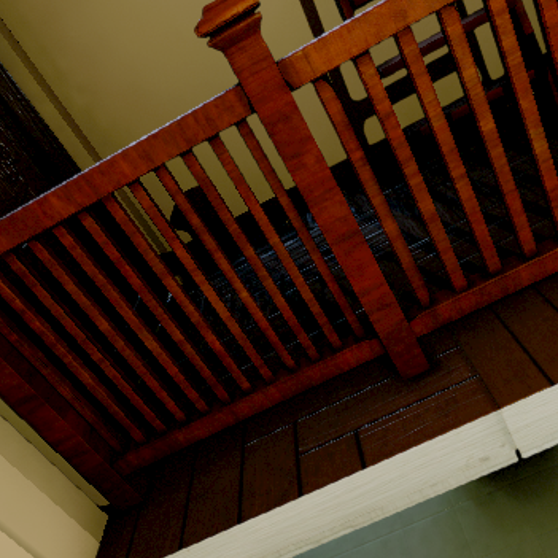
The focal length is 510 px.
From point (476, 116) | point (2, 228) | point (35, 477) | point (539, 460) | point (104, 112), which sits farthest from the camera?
point (539, 460)

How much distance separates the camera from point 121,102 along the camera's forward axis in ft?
9.34

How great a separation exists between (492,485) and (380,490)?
3.60 meters

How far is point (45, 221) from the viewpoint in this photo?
4.13 feet

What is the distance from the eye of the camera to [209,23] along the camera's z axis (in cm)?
104

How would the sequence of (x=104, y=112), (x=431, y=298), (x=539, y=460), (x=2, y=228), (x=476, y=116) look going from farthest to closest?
(x=539, y=460), (x=104, y=112), (x=431, y=298), (x=2, y=228), (x=476, y=116)

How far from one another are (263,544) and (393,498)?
0.38 m

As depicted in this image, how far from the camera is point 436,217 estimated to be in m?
1.29

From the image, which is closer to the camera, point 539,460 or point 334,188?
point 334,188

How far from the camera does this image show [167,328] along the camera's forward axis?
55.9 inches

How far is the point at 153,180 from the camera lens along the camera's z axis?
9.98 ft

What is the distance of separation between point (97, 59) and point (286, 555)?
2.53 meters

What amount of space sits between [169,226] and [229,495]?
786 mm

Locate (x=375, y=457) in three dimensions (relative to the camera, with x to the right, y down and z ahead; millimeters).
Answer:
(256, 462, 1311)

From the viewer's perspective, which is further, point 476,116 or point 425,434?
point 425,434

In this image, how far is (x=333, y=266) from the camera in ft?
7.68

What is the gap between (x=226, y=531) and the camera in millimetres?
1381

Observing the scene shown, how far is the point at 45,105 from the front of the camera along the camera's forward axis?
273 cm

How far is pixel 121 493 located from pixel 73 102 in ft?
6.96

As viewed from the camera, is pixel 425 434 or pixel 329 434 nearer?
pixel 425 434

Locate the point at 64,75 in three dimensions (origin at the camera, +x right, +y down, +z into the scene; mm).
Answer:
(-1129, -1083, 2783)

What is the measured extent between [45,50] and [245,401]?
226 centimetres

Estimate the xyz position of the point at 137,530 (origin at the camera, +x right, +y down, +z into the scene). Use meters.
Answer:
(-0.42, 0.75, 1.56)
